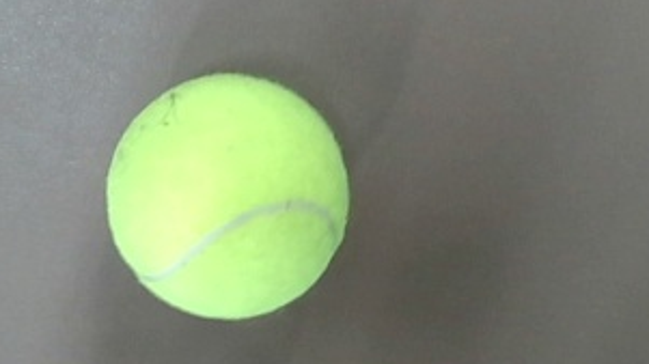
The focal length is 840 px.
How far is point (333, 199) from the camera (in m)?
0.19
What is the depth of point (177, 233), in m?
0.18
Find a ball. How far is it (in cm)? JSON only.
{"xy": [229, 197], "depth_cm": 17.5}
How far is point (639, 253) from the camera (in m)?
0.25
